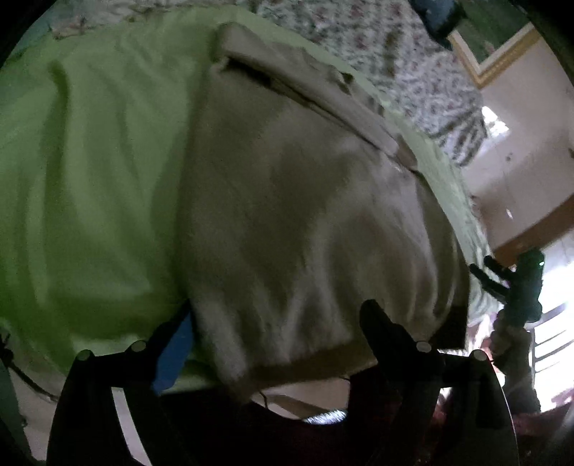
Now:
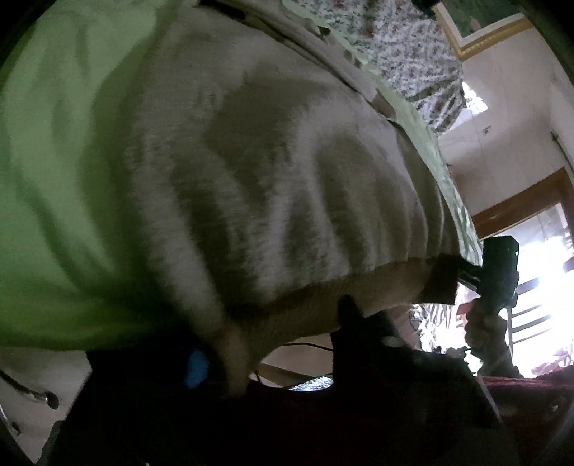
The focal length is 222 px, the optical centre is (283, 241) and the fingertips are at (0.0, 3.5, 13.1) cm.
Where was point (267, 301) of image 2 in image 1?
[284, 364]
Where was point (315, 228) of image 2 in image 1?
[323, 312]
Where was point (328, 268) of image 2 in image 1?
[333, 338]
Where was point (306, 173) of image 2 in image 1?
[318, 271]
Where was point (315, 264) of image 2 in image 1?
[322, 336]
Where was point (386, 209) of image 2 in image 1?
[392, 281]
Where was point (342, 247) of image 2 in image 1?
[345, 322]
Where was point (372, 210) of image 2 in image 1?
[377, 287]
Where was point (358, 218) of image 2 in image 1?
[362, 297]
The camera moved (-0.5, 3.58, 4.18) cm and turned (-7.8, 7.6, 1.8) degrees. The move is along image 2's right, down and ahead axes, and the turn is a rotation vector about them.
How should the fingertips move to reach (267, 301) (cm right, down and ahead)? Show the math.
In image 1: (284, 364)
Lens distortion: too large to triangulate
Depth ≈ 9.4 cm
Right of the camera = (x - centre x) × depth / focal length = (267 - 283) × 9.4 / 222 = -0.7 cm
Down from the camera = (y - centre y) × depth / focal length = (301 - 241) × 9.4 / 222 = 2.5 cm
Offset = (right, down, depth) - fingertips = (-0.7, 2.5, 9.4) - (0.0, 3.5, 13.1) = (-0.7, -1.0, -3.7) cm
If I closed now, would that point be between the fingertips? maybe
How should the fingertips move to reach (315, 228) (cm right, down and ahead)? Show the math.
In image 1: (323, 312)
Lens distortion: too large to triangulate
Depth ≈ 11.3 cm
Right of the camera = (x - centre x) × depth / focal length = (315 - 283) × 11.3 / 222 = 1.6 cm
Down from the camera = (y - centre y) × depth / focal length = (228 - 241) × 11.3 / 222 = -0.7 cm
Offset = (right, down, depth) - fingertips = (1.6, -0.7, 11.3) - (0.0, 3.5, 13.1) = (1.6, -4.2, -1.8) cm
If I closed now, would that point be between the fingertips? no
